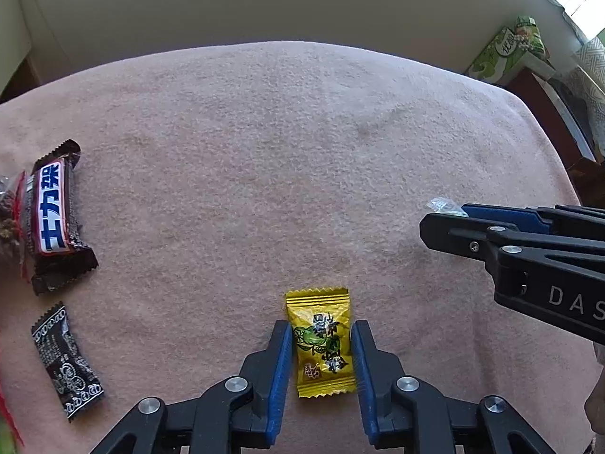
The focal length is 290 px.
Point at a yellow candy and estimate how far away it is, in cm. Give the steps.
Location: (321, 342)
Opposite edges: (316, 288), (328, 396)
Span in pixels = sqrt((328 - 316)^2 + (396 - 288)^2) = 109 px
Physical span: about 4.7 cm
Depth = focal length * physical span / span in pixels = 290 * 4.7 / 109 = 12.5 cm
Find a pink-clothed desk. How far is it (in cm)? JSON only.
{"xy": [252, 138], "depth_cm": 15.1}
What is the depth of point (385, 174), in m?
0.165
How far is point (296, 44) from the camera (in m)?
0.187
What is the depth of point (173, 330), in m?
0.111
